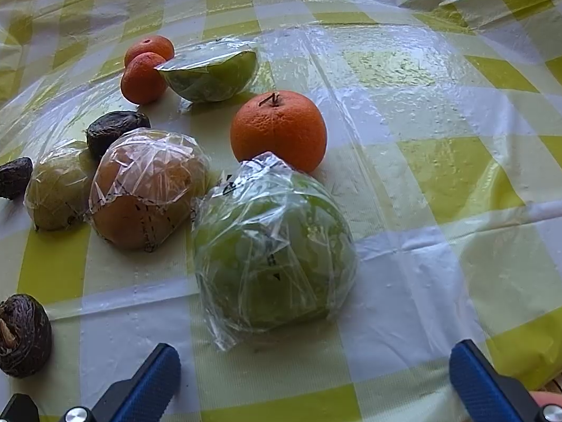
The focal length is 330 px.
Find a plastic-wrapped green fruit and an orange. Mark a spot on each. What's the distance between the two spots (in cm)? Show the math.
Plastic-wrapped green fruit: at (274, 248), depth: about 9.8 cm
Orange: at (283, 121), depth: about 12.5 cm
Difference in the image plane: about 5.3 cm
Depth difference = 12.5 - 9.8 = 2.7 cm
Distance = sqrt(difference in the image plane^2 + depth difference^2) = sqrt(5.3^2 + 2.7^2) = 5.9 cm
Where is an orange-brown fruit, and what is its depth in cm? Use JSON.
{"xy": [159, 45], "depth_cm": 18.9}
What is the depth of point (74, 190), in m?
0.136
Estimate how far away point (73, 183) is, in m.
0.135
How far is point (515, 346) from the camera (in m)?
0.114
